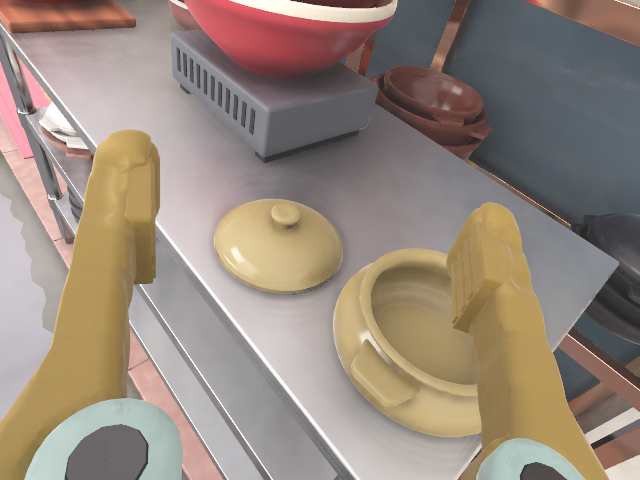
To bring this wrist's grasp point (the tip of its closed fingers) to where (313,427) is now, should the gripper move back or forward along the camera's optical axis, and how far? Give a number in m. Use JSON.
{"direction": "forward", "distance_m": 0.192}

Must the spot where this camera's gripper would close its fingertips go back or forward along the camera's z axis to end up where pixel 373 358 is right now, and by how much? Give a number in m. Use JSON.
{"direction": "forward", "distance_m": 0.180}

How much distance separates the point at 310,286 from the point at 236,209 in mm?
136

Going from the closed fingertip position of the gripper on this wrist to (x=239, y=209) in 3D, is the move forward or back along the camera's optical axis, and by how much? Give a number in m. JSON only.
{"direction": "forward", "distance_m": 0.325}

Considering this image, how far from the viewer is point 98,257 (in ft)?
0.27

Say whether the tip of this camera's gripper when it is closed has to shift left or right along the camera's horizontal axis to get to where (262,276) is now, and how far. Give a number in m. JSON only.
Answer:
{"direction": "left", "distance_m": 0.058}

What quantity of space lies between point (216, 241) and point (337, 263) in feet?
0.44

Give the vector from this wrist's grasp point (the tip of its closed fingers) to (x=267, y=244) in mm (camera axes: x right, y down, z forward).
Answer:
(-54, 17, 278)

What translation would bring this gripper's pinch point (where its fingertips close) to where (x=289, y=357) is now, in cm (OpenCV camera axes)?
(-2.7, 12.0, 22.8)

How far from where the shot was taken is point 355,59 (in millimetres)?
805

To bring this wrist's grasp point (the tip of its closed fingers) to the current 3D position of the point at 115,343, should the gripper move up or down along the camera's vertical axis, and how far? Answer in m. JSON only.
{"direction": "down", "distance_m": 0.030}

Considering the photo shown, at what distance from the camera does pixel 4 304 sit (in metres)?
1.28

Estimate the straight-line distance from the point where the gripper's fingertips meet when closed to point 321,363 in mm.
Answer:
263

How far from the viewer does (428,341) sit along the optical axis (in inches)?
15.60

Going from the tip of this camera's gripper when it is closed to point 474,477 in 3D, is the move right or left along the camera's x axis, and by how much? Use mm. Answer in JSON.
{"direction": "right", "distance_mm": 27}

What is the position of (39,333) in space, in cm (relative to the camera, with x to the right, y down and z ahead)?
(-87.0, 29.0, 123.3)

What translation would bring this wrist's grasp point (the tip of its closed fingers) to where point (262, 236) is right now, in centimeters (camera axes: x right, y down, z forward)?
(-6.0, 0.8, 28.3)

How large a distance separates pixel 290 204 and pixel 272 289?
115mm

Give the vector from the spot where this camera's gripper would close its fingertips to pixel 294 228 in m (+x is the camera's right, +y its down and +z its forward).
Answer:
(-0.027, 0.000, 0.298)

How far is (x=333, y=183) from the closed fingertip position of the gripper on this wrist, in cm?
44.1
